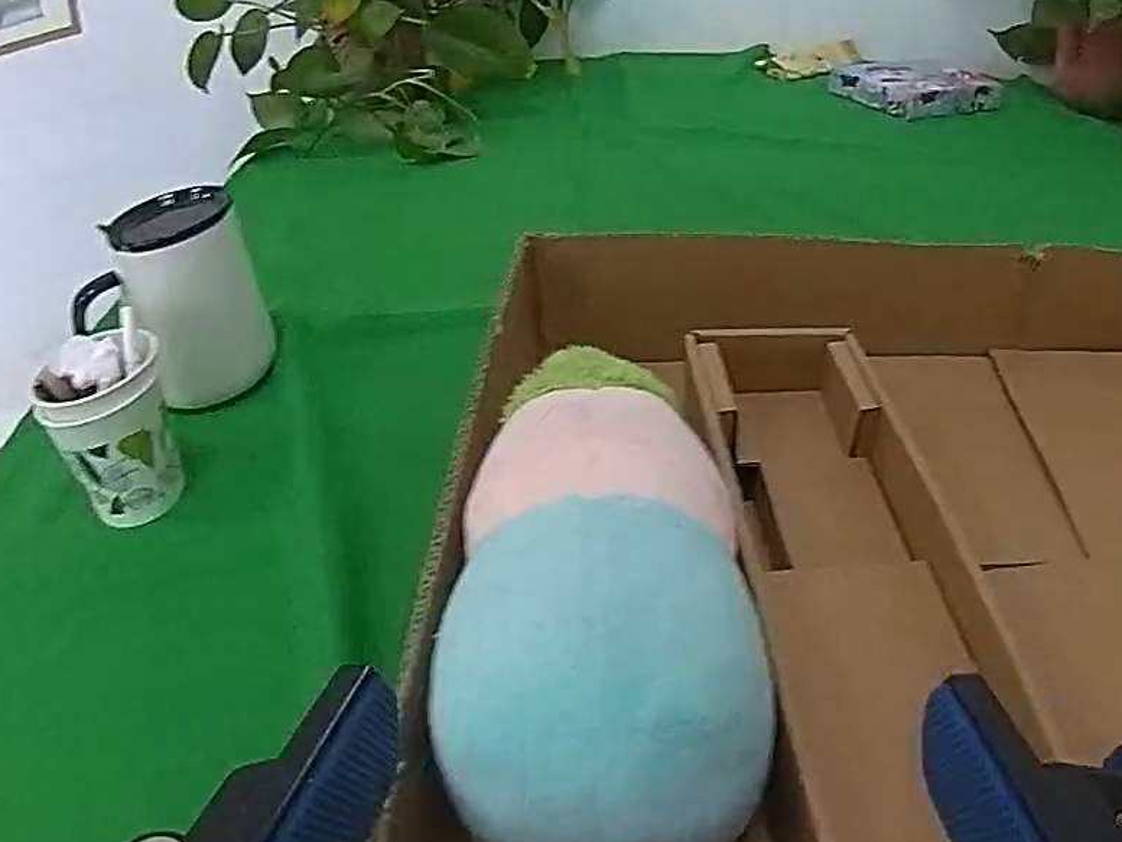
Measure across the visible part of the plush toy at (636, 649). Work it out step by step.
Real span ≈ 8.4 cm
Edges: (444, 607), (773, 680)
Span in the image = sqrt((773 - 444)^2 + (680 - 607)^2) = 337 px
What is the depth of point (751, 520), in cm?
34.8
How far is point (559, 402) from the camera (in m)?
0.28
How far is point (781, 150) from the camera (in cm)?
79.9
